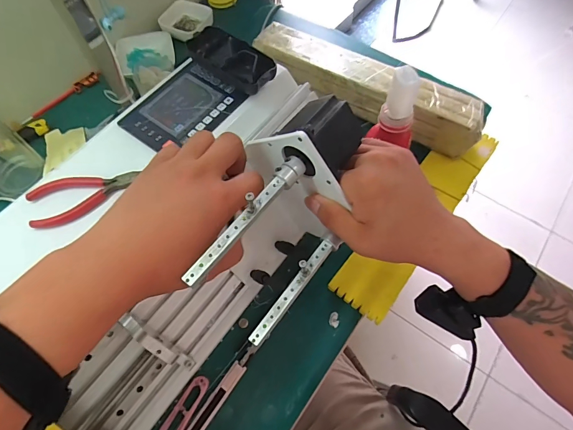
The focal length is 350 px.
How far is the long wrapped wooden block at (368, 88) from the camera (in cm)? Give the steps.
Endpoints: (253, 44), (481, 135)
Physical size ≈ 37.9 cm
Size in pixels = sqrt((481 - 253)^2 + (135 - 44)^2) = 245 px
Depth = focal length * physical size / size in pixels = 350 * 37.9 / 245 = 54.1 cm
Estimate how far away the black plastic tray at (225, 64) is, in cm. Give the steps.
Endpoints: (193, 37), (266, 83)
Physical size ≈ 10.1 cm
Size in pixels = sqrt((266 - 193)^2 + (83 - 37)^2) = 86 px
Depth = focal length * physical size / size in pixels = 350 * 10.1 / 86 = 41.1 cm
